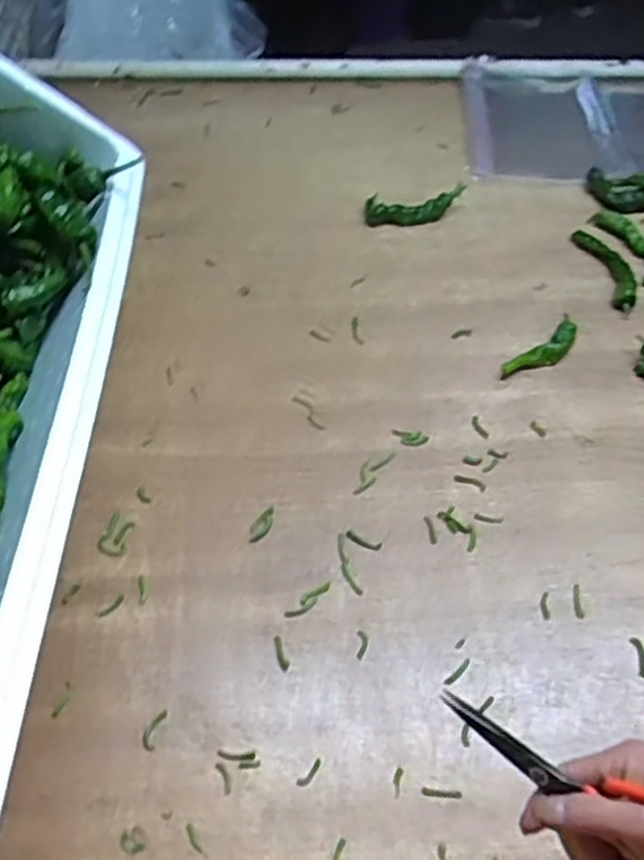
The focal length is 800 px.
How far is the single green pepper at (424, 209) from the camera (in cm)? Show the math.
Endpoints: (363, 206), (461, 193)
True size ≈ 12.1 cm
Size in pixels = sqrt((461 - 363)^2 + (206 - 193)^2) = 99 px
Depth = focal length * true size / size in pixels = 800 * 12.1 / 99 = 97.8 cm
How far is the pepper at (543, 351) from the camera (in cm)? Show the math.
Endpoints: (501, 379), (574, 322)
True size ≈ 9.6 cm
Size in pixels = sqrt((574 - 501)^2 + (379 - 322)^2) = 93 px
Depth = focal length * true size / size in pixels = 800 * 9.6 / 93 = 82.6 cm
